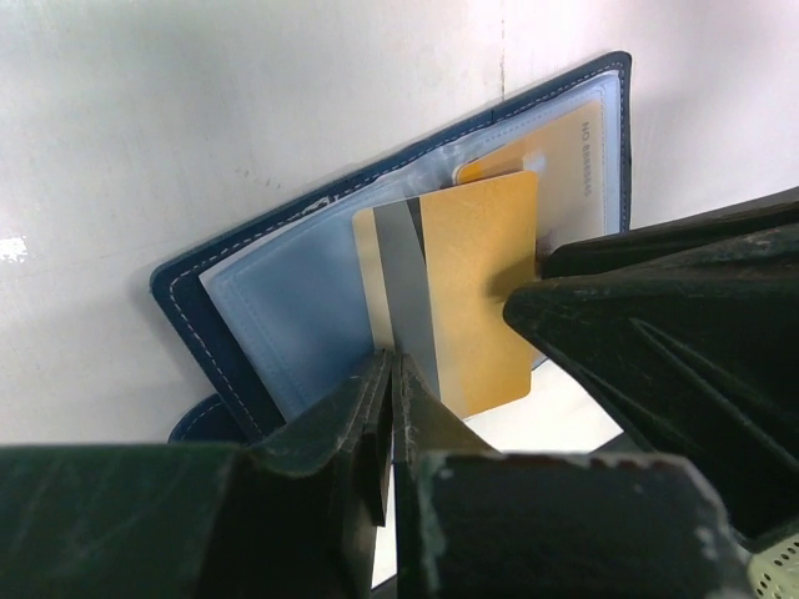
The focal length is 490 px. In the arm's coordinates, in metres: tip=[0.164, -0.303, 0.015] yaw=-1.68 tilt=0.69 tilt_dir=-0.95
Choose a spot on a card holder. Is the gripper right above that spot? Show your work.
Card holder: at (179, 290)
Where the gripper would land: (378, 347)
Gap right in the picture ≈ -0.054 m
Gap up in the picture ≈ 0.034 m
Picture right, in the arm's axes = (cos(yaw), sin(yaw)) = (cos(-1.68), sin(-1.68)) = (-0.109, -0.994)
Picture up, in the arm's axes = (-sin(yaw), cos(yaw)) = (0.994, -0.109)
Move = gap right × picture right + gap up × picture up = -0.054 × (-0.109, -0.994) + 0.034 × (0.994, -0.109) = (0.040, 0.050) m
Goal = tip + move = (0.164, -0.303) + (0.040, 0.050) = (0.204, -0.253) m
Length of the move = √(0.040² + 0.050²) = 0.064 m
Lined up (within 0.02 m)? 0.064 ≥ 0.02, so no
